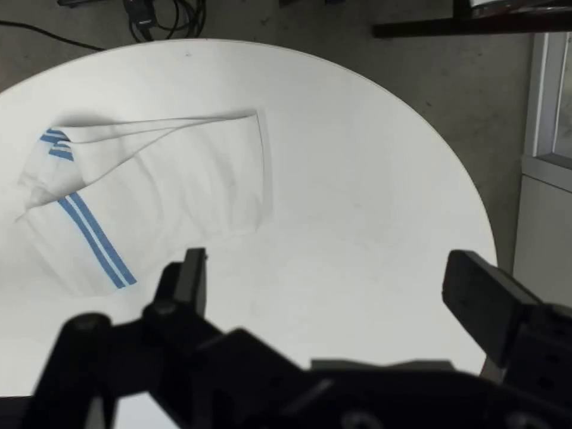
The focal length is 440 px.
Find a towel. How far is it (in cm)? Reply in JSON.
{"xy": [149, 188], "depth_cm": 50.7}
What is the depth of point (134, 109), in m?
0.491
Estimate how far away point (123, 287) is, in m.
0.549
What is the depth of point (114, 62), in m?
0.470
